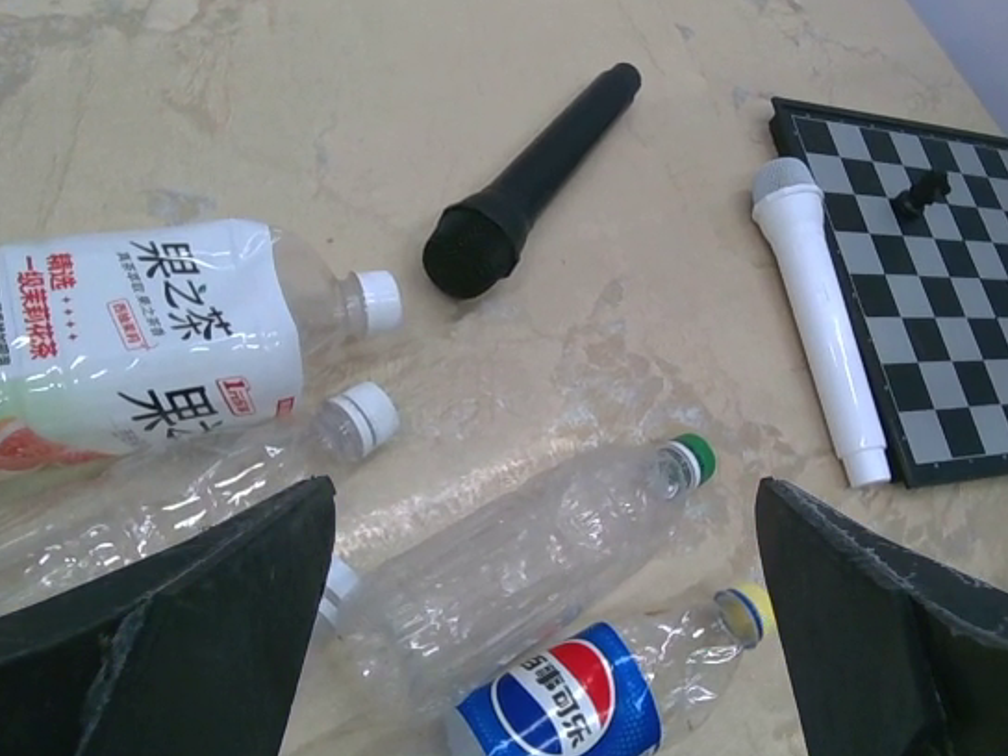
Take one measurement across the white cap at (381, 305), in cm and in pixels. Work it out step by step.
Actual size: about 2.8 cm
Endpoints: (376, 271), (386, 330)
Apparent size = sqrt((386 - 376)^2 + (330 - 271)^2) = 60 px
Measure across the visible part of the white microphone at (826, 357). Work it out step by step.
Actual size: about 23.0 cm
Endpoints: (776, 160), (859, 486)
Apparent size = sqrt((859 - 776)^2 + (486 - 160)^2) = 336 px
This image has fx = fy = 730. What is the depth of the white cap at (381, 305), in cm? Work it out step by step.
Depth = focal length * actual size / apparent size = 730 * 2.8 / 60 = 34.1 cm
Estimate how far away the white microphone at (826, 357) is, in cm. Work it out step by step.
Depth = focal length * actual size / apparent size = 730 * 23.0 / 336 = 50.0 cm
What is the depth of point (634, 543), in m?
0.36
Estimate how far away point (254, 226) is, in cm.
30.7
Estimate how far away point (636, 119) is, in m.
0.53
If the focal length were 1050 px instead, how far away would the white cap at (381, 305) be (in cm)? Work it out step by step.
Depth = focal length * actual size / apparent size = 1050 * 2.8 / 60 = 49.0 cm
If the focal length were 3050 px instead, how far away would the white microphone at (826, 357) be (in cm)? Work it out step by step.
Depth = focal length * actual size / apparent size = 3050 * 23.0 / 336 = 208.8 cm
